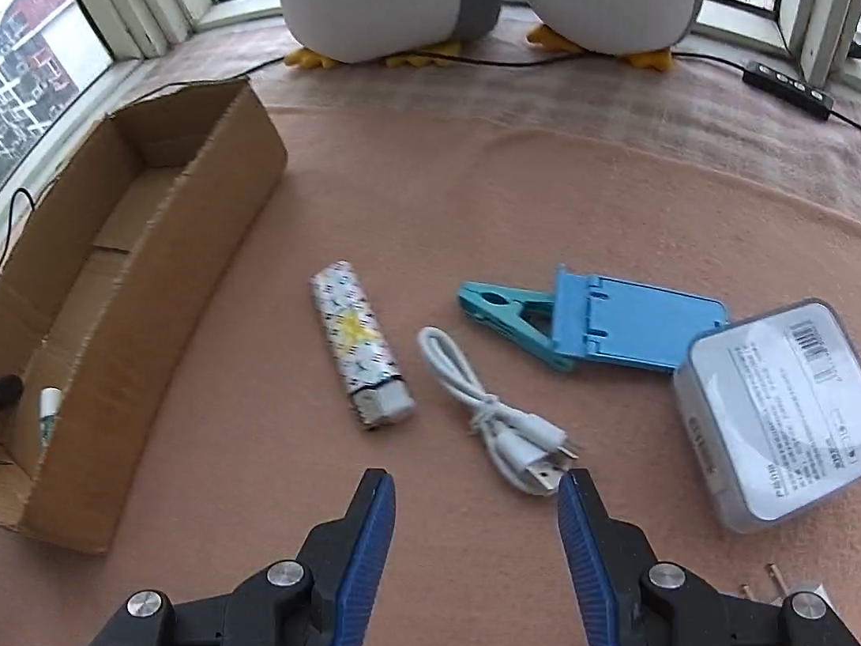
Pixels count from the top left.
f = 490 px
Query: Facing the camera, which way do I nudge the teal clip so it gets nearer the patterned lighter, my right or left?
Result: Right
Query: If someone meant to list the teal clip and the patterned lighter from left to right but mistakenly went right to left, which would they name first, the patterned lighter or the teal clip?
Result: The teal clip
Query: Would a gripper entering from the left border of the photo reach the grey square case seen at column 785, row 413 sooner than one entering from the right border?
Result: No
